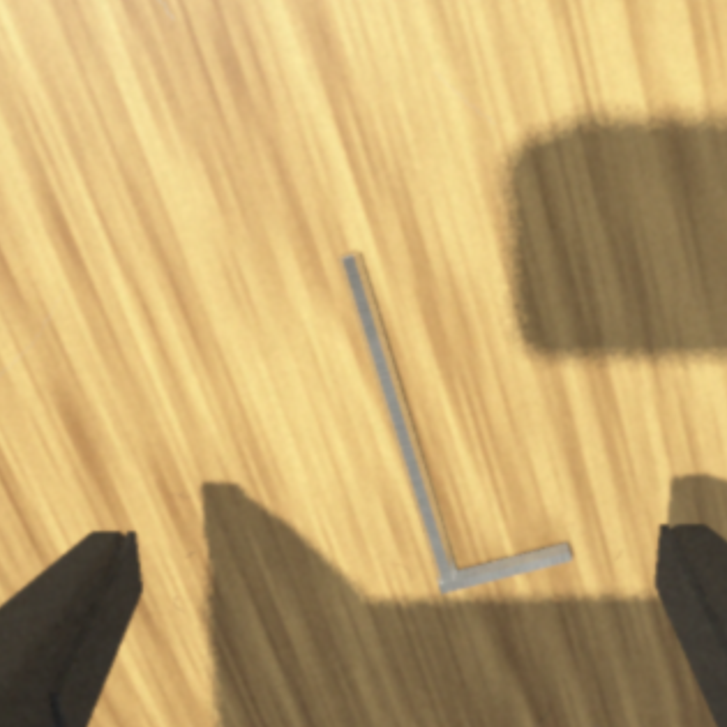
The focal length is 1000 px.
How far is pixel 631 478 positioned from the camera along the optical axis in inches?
7.12

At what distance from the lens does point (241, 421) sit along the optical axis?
17.7 centimetres

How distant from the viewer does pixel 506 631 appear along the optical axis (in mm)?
192

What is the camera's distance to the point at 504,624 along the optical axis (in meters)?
0.192

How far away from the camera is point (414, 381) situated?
0.174m

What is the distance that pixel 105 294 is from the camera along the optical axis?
0.554 feet

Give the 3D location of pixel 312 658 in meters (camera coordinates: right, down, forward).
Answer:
(-0.010, 0.058, 0.195)

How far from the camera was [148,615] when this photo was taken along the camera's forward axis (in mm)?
191

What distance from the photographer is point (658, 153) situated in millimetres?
160

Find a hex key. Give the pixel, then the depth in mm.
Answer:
(411, 451), 175 mm
